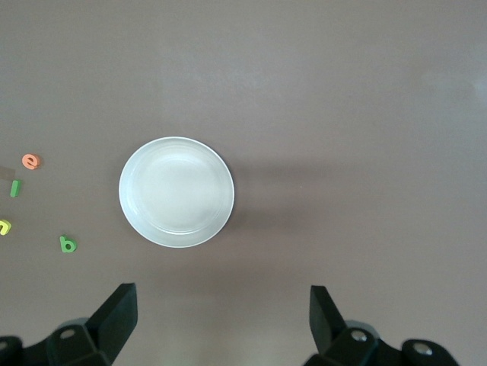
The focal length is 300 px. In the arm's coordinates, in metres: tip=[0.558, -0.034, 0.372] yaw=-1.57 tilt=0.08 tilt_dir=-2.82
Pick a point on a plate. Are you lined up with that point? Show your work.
Plate: pixel (176, 192)
Spot straight below the gripper: (231, 180)
Error right in the image ≈ -0.100 m
Error up in the image ≈ -0.025 m
Image right, in the arm's axes = (cos(yaw), sin(yaw)) = (cos(-1.57), sin(-1.57)) = (0.001, -1.000)
Image up, in the arm's axes = (-sin(yaw), cos(yaw)) = (1.000, 0.001)
Move = error right × image right + error up × image up = -0.100 × (0.001, -1.000) + (-0.025) × (1.000, 0.001) = (-0.025, 0.100) m
Goal = tip + move = (0.558, -0.034) + (-0.025, 0.100) = (0.533, 0.066) m
Length of the move = √((-0.025)² + 0.100²) = 0.103 m
Lined up (within 0.02 m)? 0.103 ≥ 0.02, so no
